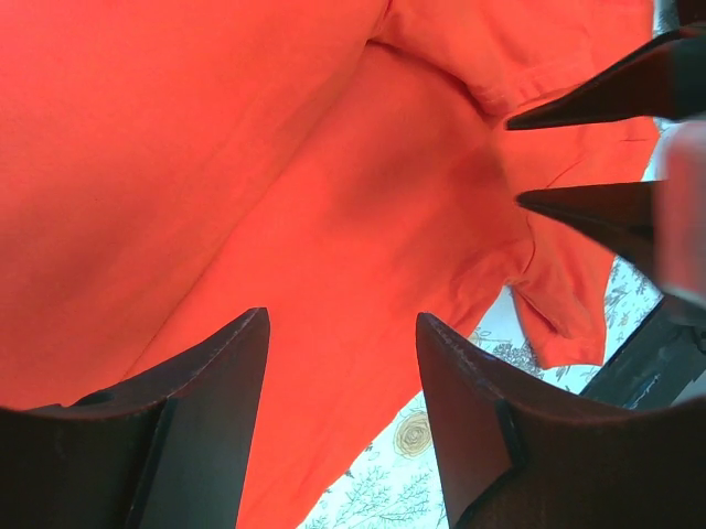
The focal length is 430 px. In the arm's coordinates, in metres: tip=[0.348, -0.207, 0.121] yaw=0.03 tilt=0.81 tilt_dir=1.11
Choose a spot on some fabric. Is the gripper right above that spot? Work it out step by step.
Fabric: at (307, 160)
Spot straight below the gripper: (261, 271)
Gap right in the image ≈ 0.027 m
Gap up in the image ≈ 0.060 m
Image right, in the arm's axes = (cos(yaw), sin(yaw)) = (cos(0.03), sin(0.03)) = (1.000, 0.030)
Image up, in the arm's axes = (-sin(yaw), cos(yaw)) = (-0.030, 1.000)
Move = gap right × image right + gap up × image up = 0.027 × (1.000, 0.030) + 0.060 × (-0.030, 1.000) = (0.025, 0.061) m
New position = tip + move = (0.348, -0.207) + (0.025, 0.061) = (0.373, -0.146) m
Distance to move = √(0.025² + 0.061²) = 0.066 m
Lined up (within 0.02 m)? 0.066 ≥ 0.02, so no
